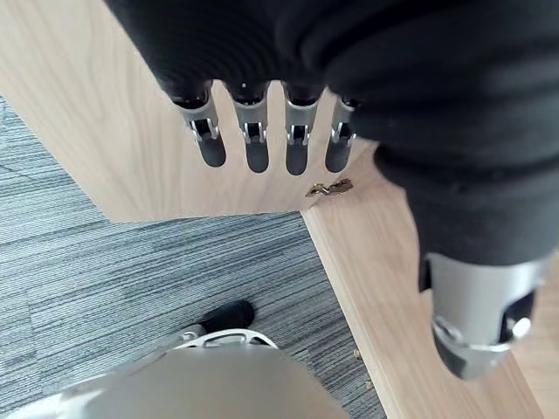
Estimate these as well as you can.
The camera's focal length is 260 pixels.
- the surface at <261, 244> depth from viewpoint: 65 centimeters
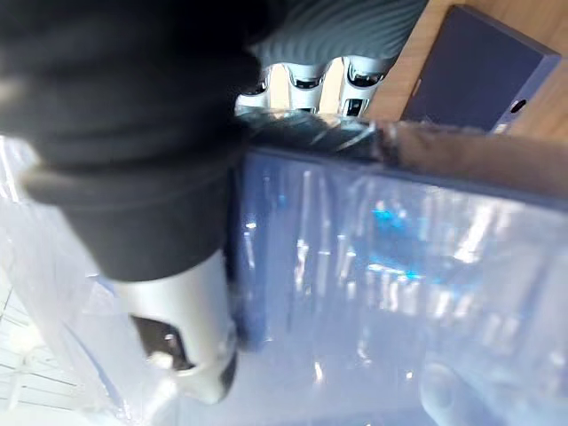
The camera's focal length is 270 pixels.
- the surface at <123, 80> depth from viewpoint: 4 centimeters
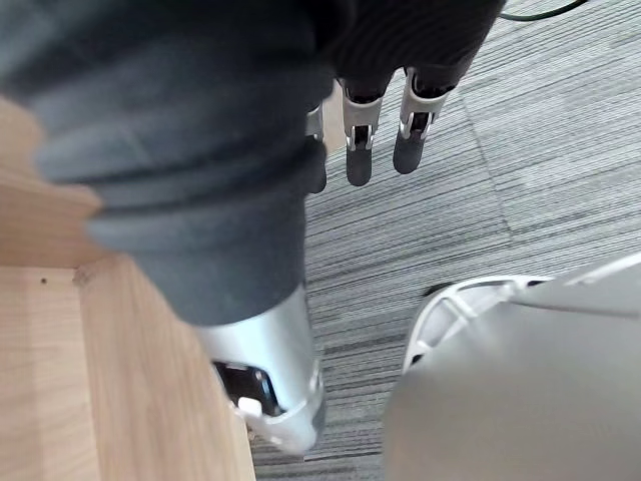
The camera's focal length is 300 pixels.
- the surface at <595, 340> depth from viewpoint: 10 centimeters
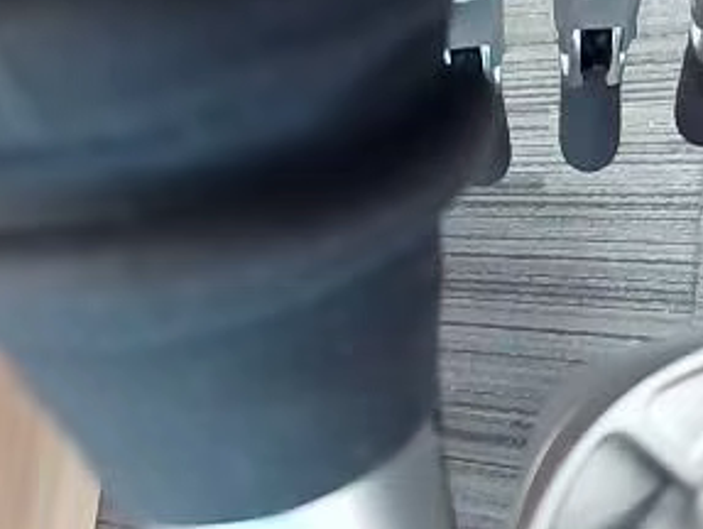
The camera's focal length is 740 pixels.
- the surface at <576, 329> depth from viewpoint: 58 centimeters
